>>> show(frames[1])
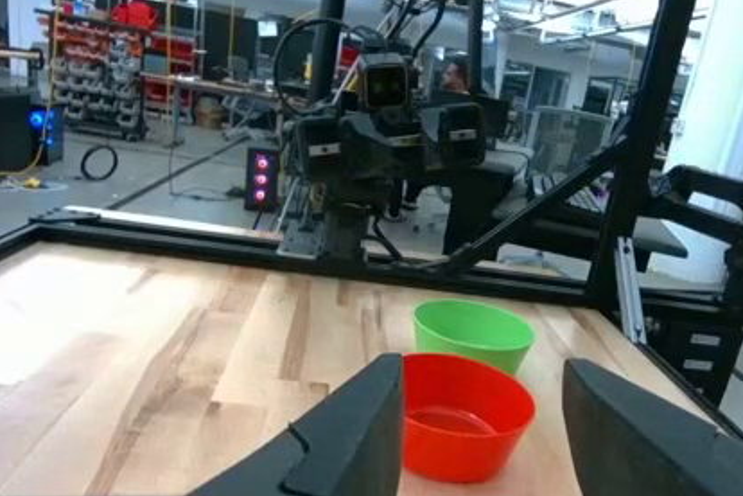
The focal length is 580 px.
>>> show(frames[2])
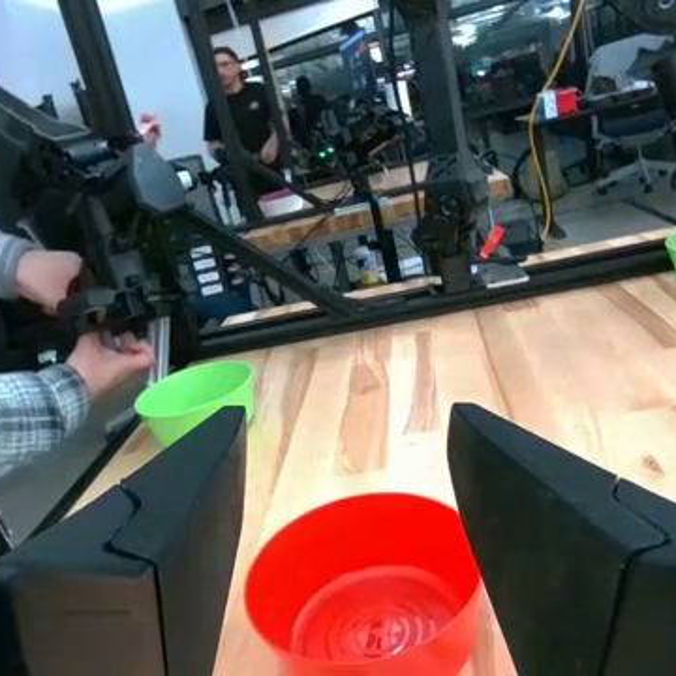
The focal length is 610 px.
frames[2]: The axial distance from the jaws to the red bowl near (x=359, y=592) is 18 centimeters.
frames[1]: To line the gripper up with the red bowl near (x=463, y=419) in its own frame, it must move 18 centimeters down.
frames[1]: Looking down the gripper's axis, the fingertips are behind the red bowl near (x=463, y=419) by 26 centimeters.
